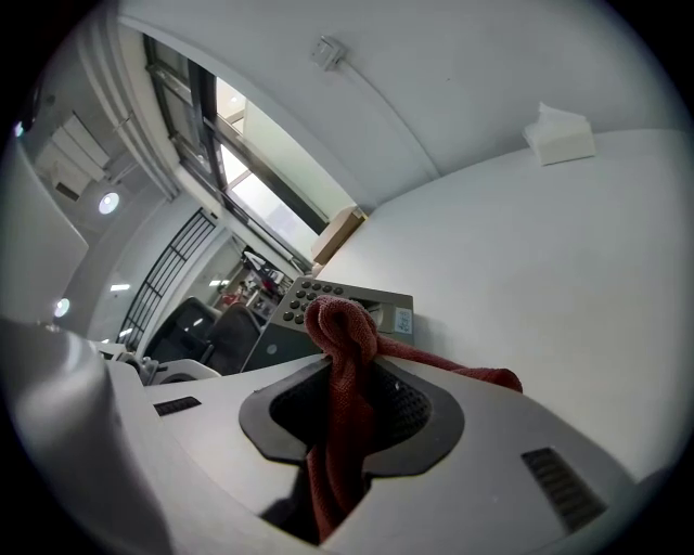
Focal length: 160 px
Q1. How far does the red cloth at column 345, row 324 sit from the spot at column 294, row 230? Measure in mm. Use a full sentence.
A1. The vector from the spot at column 294, row 230 to the red cloth at column 345, row 324 has a length of 3068 millimeters.

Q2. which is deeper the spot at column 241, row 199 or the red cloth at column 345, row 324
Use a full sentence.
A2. Of the spot at column 241, row 199 and the red cloth at column 345, row 324, the camera is farther from the spot at column 241, row 199.

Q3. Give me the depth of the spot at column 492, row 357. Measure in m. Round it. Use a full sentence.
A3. Looking through the camera, the spot at column 492, row 357 is about 0.10 meters away.

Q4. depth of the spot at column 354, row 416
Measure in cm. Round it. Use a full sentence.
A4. The spot at column 354, row 416 appears at a camera distance of 8 centimeters.

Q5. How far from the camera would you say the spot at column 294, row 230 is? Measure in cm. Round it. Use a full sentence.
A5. The distance between the lens and the spot at column 294, row 230 is 285 centimeters.

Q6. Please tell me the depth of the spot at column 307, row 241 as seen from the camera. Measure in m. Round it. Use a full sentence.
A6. The distance between the lens and the spot at column 307, row 241 is 2.98 meters.

